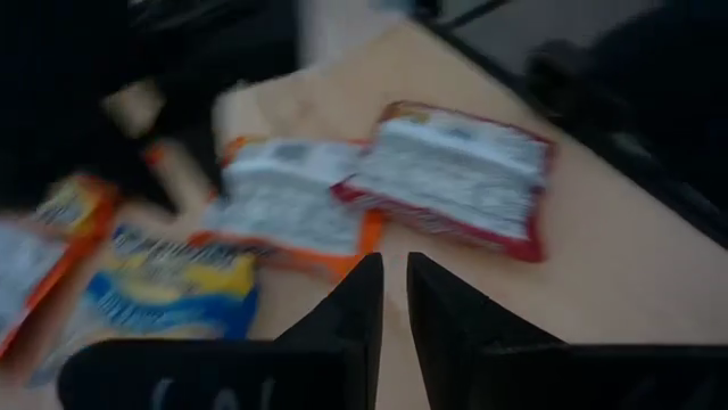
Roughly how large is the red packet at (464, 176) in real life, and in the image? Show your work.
Physical span ≈ 13.2 cm
Endpoints: (364, 148), (541, 199)
Span in the image = sqrt((541 - 364)^2 + (199 - 148)^2) = 184 px
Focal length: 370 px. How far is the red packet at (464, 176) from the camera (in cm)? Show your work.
Distance = focal length * physical span / span in the image = 370 * 13.2 / 184 = 26.5 cm
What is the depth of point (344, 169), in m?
0.285
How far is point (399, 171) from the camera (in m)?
0.267
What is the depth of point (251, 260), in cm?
26.1
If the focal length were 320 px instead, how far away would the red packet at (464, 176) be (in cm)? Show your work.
Distance = focal length * physical span / span in the image = 320 * 13.2 / 184 = 23.0 cm
